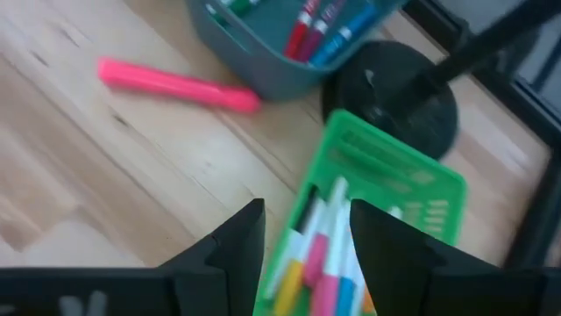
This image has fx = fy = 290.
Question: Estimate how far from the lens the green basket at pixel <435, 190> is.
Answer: Depth: 222 millimetres.

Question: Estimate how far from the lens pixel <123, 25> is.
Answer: Depth: 233 millimetres.

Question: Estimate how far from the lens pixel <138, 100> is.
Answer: Depth: 220 millimetres.

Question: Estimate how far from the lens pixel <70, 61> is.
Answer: Depth: 216 millimetres.

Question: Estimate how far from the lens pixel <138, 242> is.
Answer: Depth: 194 millimetres.

